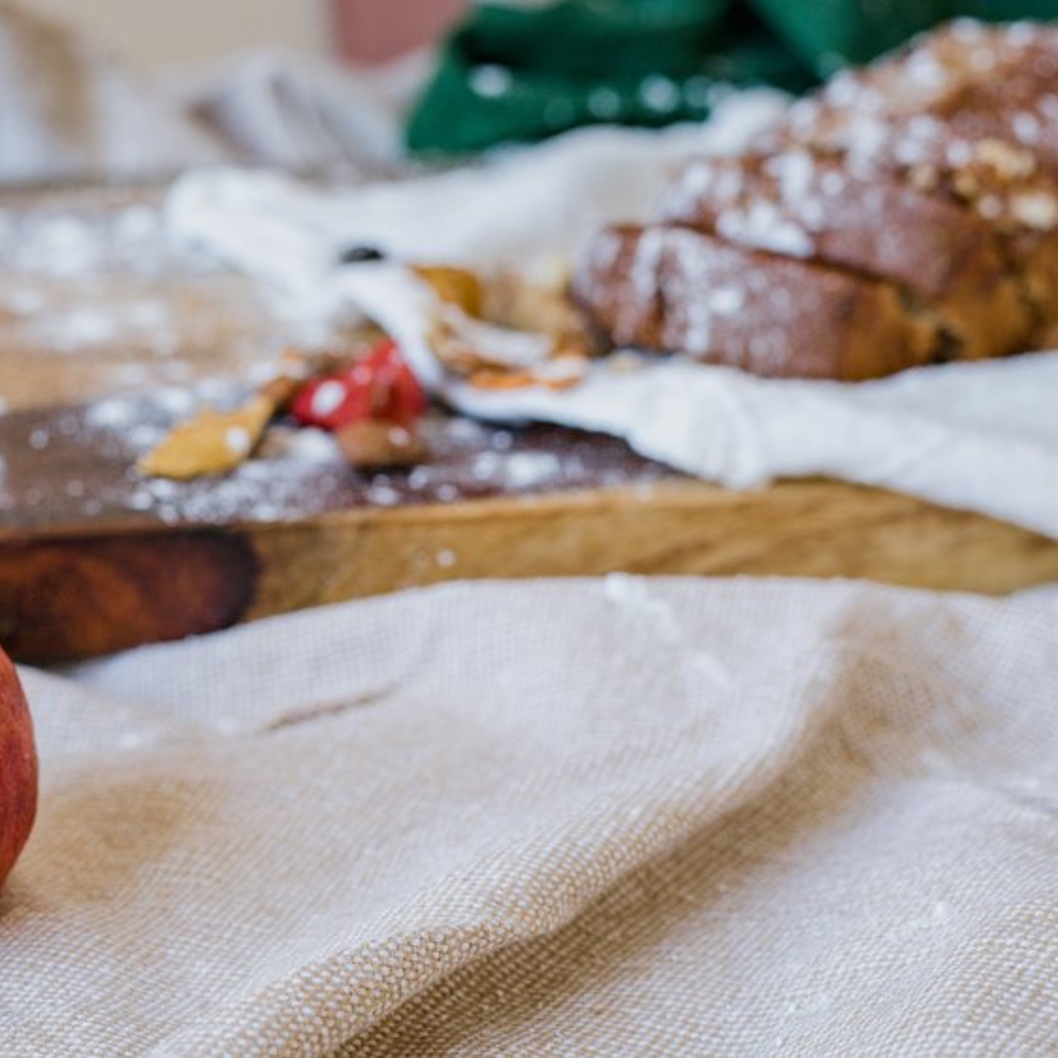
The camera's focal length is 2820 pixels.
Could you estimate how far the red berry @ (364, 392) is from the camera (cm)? 65.2
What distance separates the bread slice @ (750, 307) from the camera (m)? 0.670
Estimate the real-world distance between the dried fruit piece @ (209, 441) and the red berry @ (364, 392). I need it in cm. 4.3
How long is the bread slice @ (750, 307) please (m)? 0.087
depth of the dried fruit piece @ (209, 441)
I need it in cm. 63.0
